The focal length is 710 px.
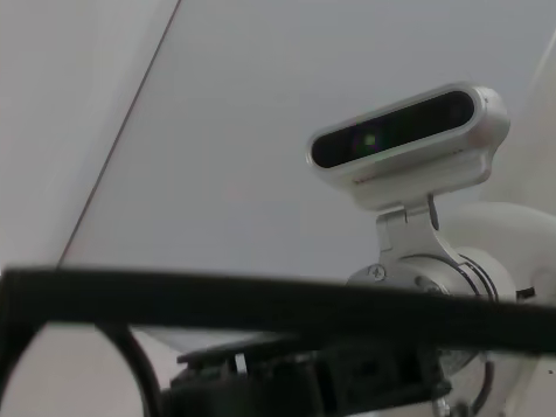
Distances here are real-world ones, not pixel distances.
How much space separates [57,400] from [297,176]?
0.333 meters

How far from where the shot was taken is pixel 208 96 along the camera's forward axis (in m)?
0.782

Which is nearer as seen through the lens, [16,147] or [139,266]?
[16,147]

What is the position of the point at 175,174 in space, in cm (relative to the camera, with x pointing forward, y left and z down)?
(79.0, 11.3, -3.8)

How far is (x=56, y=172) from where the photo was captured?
0.716 metres

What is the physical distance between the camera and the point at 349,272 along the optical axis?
75.0cm

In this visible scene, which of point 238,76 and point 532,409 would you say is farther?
point 532,409

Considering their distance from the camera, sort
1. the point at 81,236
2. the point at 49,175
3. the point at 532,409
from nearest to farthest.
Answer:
1. the point at 49,175
2. the point at 81,236
3. the point at 532,409

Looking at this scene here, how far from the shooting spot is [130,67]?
0.758 meters

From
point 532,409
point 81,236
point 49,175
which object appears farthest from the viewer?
point 532,409

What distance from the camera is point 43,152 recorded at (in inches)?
26.66

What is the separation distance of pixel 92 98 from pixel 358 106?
272 millimetres

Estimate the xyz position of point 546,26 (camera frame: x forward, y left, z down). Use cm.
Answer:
(71.4, -27.1, -18.5)

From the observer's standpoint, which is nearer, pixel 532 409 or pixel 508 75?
pixel 508 75

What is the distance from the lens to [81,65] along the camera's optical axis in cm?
66.6

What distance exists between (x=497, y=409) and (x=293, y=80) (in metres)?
1.356

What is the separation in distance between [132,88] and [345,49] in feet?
0.780

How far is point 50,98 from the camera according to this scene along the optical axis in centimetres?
64.5

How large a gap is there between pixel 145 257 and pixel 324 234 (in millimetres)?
202

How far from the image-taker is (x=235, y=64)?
775mm

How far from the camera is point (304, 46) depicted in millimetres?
759

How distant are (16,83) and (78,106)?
112 millimetres

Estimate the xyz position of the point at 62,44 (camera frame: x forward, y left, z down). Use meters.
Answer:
(0.623, 0.187, -0.143)
